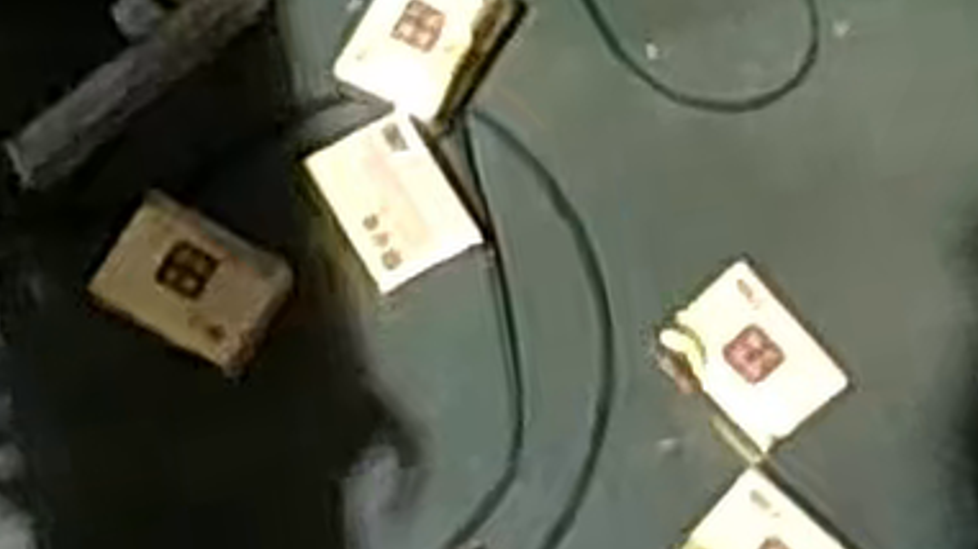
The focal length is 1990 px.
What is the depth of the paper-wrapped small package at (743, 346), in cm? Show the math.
Edge pixels: (690, 300), (805, 427)
Real size ≈ 12.8 cm
Size in pixels = √((805 − 690)² + (427 − 300)²) = 171 px
Distance from the camera = focal length × real size / size in pixels = 1990 × 12.8 / 171 = 149.0 cm
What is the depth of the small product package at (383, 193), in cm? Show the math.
Edge pixels: (354, 126), (436, 272)
Real size ≈ 12.7 cm
Size in pixels = √((436 − 354)² + (272 − 126)²) = 167 px
Distance from the camera = focal length × real size / size in pixels = 1990 × 12.7 / 167 = 151.3 cm
